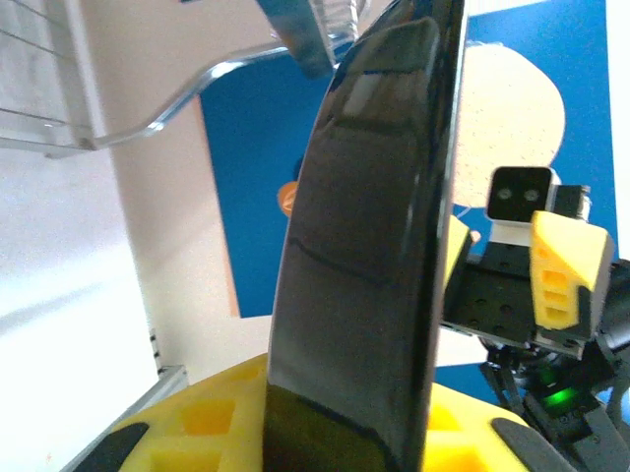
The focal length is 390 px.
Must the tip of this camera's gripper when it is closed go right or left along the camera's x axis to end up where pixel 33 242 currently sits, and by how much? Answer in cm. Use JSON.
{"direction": "left", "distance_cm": 32.0}

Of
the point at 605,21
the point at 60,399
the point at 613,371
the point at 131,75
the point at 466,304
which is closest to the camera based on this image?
the point at 466,304

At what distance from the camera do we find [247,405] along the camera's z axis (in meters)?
0.07

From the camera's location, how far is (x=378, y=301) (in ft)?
0.18

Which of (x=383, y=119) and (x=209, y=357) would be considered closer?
(x=383, y=119)

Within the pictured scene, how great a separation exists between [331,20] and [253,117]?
35.0 centimetres

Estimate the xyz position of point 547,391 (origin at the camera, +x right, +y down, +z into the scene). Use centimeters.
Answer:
(18.4, 12.4, 30.3)

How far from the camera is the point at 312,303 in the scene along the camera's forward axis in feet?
0.20

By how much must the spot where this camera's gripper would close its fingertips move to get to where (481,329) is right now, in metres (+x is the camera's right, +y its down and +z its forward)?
(0.104, 0.025, 0.151)

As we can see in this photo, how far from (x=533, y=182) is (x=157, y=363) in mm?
625

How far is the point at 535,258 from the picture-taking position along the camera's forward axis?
18.7 cm

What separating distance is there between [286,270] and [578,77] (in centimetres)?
66.7

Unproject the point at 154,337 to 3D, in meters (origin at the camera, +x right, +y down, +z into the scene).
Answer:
(-0.279, 0.177, 0.665)

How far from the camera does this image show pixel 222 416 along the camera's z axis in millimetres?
66

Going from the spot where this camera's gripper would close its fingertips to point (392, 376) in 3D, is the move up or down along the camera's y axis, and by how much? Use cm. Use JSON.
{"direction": "up", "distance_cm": 1.6}

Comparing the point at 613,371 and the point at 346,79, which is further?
the point at 613,371

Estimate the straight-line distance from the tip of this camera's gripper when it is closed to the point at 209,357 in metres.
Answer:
0.67

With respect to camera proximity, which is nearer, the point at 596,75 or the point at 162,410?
the point at 162,410

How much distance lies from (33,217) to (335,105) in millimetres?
491

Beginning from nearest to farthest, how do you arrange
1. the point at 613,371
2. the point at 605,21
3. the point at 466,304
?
the point at 466,304, the point at 613,371, the point at 605,21

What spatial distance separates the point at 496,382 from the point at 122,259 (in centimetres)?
52.1

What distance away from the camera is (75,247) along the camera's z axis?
493 mm

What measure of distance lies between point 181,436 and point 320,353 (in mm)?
26

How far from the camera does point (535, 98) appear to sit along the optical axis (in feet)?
1.87

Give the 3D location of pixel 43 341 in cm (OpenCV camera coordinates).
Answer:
(-30.4, 11.9, 42.9)

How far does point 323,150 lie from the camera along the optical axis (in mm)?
69

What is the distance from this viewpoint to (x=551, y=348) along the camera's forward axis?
0.22m
